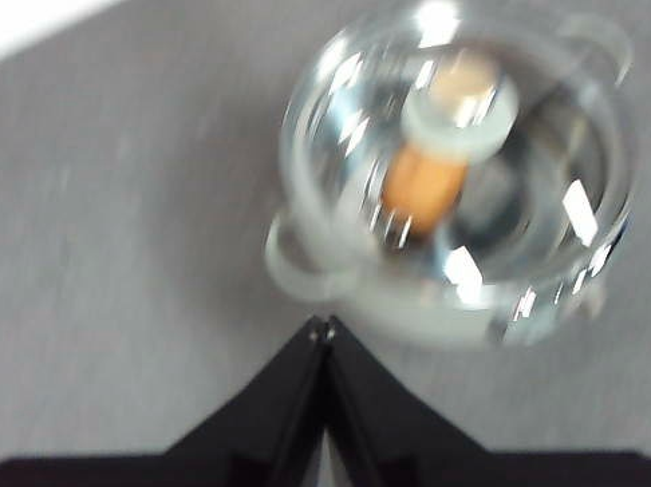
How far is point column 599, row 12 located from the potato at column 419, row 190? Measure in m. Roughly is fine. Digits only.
0.35

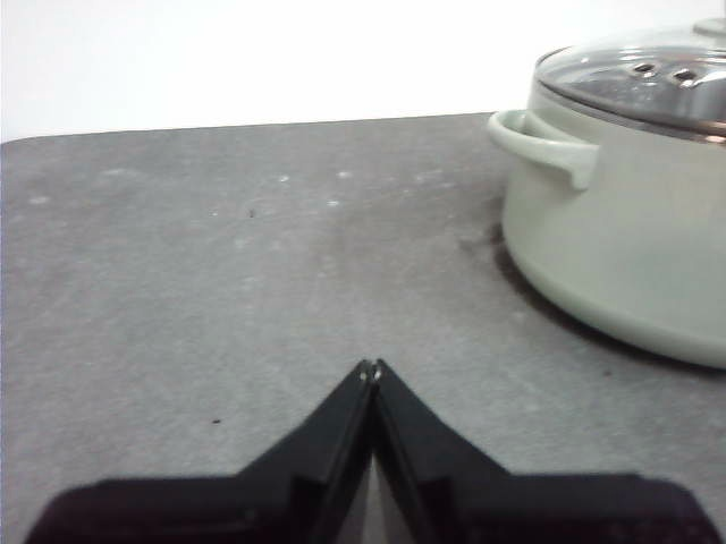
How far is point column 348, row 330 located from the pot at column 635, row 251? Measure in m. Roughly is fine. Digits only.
0.18

